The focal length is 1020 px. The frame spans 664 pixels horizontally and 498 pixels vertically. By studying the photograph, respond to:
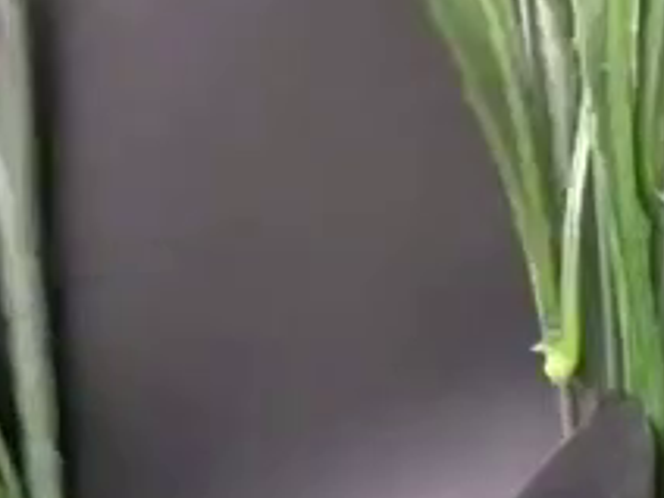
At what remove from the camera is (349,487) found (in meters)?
0.192

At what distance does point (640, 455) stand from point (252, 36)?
0.130m

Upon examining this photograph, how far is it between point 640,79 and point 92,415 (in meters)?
0.138

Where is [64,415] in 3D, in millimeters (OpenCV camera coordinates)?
(-49, 32, 210)

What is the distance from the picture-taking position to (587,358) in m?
0.117

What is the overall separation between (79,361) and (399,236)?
2.64 inches

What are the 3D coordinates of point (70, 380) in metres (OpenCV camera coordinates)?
(-0.048, 0.025, 0.209)

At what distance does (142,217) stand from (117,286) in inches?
0.55

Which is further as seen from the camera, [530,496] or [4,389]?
[4,389]

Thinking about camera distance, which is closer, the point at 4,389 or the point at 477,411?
the point at 477,411

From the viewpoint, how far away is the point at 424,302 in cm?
18.6

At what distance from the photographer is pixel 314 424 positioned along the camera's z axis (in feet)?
0.635

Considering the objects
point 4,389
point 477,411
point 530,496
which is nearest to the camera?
point 530,496

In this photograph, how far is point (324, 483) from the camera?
0.193m

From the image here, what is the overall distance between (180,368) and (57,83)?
0.058 meters

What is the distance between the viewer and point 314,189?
191mm

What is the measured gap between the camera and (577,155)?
0.374 feet

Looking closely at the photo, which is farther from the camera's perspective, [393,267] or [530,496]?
[393,267]

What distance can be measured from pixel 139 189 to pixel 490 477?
0.084 metres

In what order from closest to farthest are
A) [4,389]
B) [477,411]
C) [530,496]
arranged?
[530,496] < [477,411] < [4,389]

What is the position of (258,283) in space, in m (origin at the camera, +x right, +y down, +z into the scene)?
(-0.013, 0.006, 0.196)

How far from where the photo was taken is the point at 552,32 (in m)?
0.117

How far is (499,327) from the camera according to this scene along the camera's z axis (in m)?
0.181
